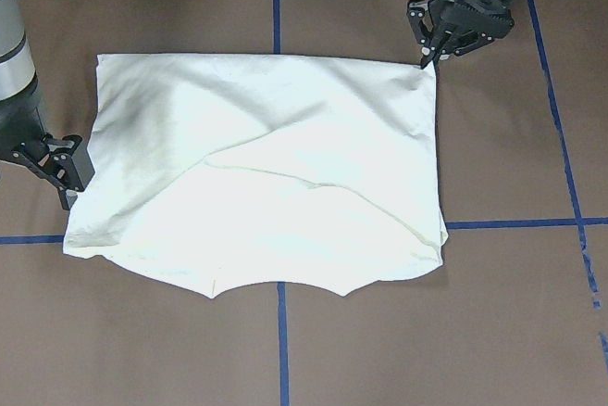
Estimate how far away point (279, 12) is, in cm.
97.3
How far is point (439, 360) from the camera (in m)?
0.776
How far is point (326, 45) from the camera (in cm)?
96.0
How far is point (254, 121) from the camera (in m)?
0.876
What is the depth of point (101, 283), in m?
0.797
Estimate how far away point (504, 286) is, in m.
0.815
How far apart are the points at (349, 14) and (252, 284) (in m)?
0.433
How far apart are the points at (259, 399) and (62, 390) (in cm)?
23.0
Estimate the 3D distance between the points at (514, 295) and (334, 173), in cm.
27.8
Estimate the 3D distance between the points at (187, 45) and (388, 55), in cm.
29.9
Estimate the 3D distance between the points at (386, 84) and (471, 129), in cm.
13.7
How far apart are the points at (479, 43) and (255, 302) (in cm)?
45.5
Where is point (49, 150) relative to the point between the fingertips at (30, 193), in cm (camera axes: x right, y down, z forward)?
5.4, -4.8, -7.5
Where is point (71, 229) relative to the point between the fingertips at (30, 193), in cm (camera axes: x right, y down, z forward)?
1.0, 5.2, 9.1
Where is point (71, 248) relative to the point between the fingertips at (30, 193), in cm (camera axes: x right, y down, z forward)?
1.5, 7.5, 8.0
